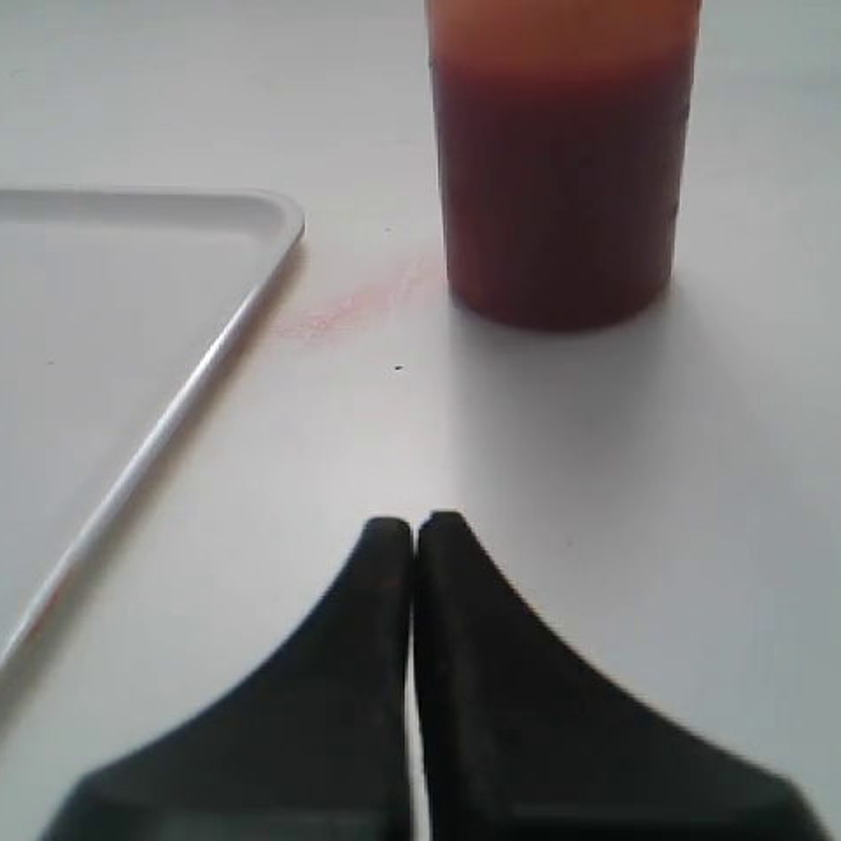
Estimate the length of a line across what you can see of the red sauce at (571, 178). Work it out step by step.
Actual span ≈ 6.5 cm
Edges: (440, 181), (679, 177)
Span in pixels = √((679 - 440)² + (181 - 177)²) = 239 px
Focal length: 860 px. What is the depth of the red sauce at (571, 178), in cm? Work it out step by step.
Depth = focal length · actual span / span in pixels = 860 · 6.5 / 239 = 23.4 cm
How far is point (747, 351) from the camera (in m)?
0.239
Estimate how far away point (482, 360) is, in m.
0.247
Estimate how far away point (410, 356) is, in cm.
25.2
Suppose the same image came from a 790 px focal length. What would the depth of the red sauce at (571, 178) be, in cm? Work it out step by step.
Depth = focal length · actual span / span in pixels = 790 · 6.5 / 239 = 21.5 cm
